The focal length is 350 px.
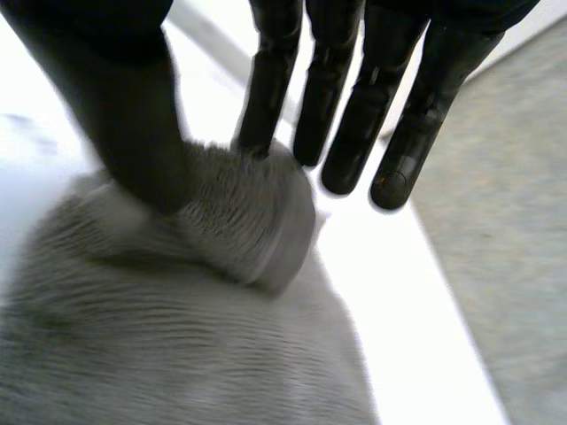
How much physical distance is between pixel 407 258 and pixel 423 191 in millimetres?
285

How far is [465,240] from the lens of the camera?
67.3 cm

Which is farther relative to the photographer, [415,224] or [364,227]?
[415,224]

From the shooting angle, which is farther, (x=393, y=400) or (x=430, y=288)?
(x=430, y=288)

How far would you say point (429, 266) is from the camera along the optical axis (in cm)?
62.5

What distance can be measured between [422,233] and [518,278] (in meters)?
0.184

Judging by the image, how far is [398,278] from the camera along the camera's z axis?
1.541ft

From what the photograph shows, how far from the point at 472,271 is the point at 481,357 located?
14.9 centimetres

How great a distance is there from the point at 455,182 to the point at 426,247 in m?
0.165

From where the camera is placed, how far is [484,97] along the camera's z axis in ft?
2.521

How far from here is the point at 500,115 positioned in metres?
0.726

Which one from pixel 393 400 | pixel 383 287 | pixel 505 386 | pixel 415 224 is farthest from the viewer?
pixel 415 224

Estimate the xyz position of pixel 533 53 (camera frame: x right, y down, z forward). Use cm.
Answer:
(53.6, -33.0, 73.1)

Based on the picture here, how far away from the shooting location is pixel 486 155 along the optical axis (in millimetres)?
712

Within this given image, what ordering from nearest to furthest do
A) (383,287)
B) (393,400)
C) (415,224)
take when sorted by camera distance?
(393,400) → (383,287) → (415,224)

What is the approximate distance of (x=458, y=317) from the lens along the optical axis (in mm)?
604

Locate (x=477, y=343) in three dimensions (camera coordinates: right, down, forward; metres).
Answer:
(0.337, 0.229, 0.590)

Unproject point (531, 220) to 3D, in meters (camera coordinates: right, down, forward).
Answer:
(0.442, 0.020, 0.609)

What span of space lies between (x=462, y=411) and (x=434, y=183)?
0.483 m

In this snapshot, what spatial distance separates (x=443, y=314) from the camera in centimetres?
54.3

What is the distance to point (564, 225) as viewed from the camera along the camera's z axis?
0.573 metres

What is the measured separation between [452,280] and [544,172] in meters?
0.255

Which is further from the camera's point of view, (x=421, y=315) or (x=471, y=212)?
(x=471, y=212)
